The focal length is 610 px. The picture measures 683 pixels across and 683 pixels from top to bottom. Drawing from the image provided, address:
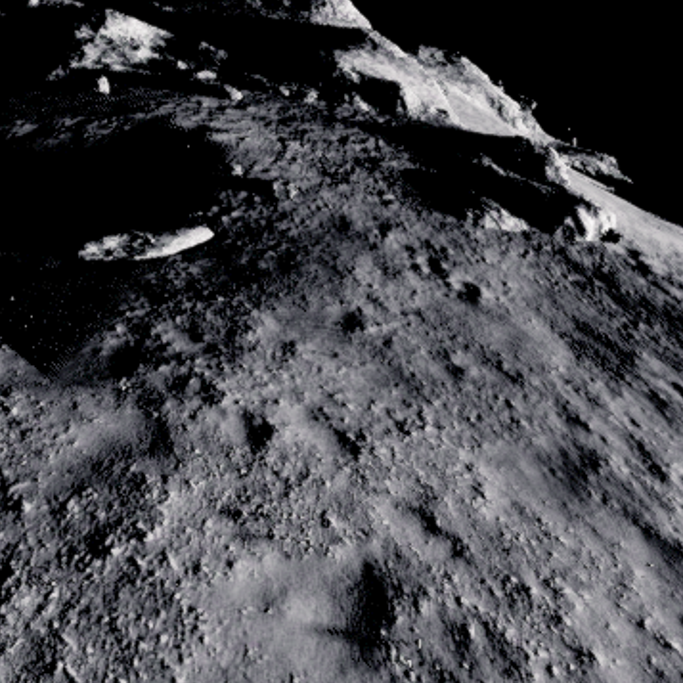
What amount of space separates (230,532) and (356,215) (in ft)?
40.1

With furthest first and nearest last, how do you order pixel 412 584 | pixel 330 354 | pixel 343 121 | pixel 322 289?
pixel 343 121 > pixel 322 289 > pixel 330 354 > pixel 412 584

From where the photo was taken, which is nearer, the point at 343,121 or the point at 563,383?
the point at 563,383

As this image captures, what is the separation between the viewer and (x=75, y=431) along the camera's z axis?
5.83 m

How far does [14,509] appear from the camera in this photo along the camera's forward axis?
480 cm

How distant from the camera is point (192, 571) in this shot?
15.6 feet

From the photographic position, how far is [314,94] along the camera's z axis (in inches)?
1142

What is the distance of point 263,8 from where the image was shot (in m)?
43.1

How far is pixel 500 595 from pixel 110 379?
4626 mm

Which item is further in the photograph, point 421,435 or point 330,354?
point 330,354

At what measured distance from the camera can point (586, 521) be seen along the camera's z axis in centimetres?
719

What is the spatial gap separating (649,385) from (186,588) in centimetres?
1011

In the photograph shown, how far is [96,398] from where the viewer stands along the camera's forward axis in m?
6.40

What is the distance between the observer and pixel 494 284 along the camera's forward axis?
14693 millimetres

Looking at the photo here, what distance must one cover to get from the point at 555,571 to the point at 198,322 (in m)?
5.67

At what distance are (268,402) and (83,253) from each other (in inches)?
212

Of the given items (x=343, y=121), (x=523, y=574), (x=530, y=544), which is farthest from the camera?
(x=343, y=121)

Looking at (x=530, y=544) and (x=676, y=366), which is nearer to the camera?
(x=530, y=544)

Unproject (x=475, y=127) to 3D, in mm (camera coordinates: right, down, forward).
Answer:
(7502, -12247, 35674)

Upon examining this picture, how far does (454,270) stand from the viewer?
14.7 m

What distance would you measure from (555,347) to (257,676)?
9.56m

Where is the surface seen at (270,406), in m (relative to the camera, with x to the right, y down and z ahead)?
(-0.88, 0.78, 7.36)

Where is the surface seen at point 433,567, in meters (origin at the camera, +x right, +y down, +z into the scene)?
(0.82, 2.07, 5.67)
